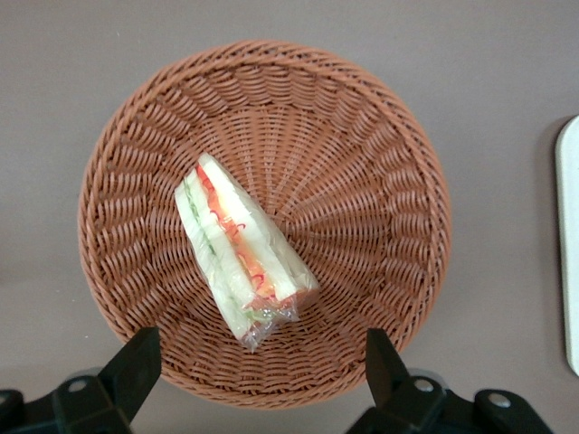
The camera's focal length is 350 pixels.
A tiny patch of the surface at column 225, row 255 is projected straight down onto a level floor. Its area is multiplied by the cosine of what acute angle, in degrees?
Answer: 46 deg
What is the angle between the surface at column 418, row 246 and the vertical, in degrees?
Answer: 24 deg
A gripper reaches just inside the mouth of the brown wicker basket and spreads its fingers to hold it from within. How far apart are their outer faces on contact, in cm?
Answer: 27cm
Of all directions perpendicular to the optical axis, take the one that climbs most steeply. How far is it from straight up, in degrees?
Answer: 83 deg
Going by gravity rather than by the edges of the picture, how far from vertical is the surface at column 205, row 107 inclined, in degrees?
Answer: 26 deg
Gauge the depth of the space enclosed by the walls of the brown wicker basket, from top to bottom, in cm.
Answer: 5cm
